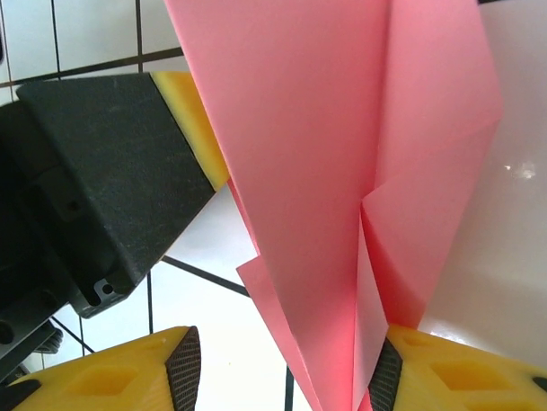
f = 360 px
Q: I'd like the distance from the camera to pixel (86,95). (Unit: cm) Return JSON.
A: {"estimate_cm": 9.0}
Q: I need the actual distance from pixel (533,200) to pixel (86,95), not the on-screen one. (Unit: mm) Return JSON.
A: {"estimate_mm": 113}
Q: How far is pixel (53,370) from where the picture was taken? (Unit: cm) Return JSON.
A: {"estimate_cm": 6.8}
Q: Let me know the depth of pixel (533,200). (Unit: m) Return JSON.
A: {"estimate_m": 0.084}
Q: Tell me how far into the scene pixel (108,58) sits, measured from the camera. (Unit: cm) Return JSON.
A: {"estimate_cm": 19.5}
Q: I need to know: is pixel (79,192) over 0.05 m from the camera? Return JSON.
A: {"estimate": true}
